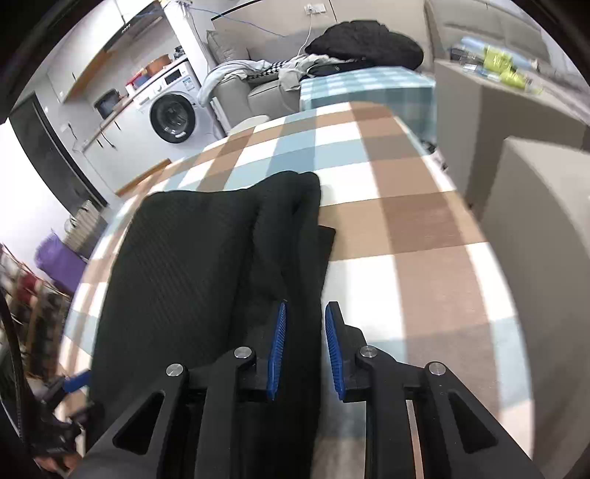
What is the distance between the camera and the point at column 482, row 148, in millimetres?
around 407 mm
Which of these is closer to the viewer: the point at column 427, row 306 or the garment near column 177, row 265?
the point at column 427, row 306
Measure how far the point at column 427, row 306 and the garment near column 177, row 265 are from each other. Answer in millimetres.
around 206 mm
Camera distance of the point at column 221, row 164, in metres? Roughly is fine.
around 0.37 m
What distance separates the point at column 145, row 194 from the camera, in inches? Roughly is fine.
around 17 in
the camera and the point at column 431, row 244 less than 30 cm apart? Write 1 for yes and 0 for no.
1
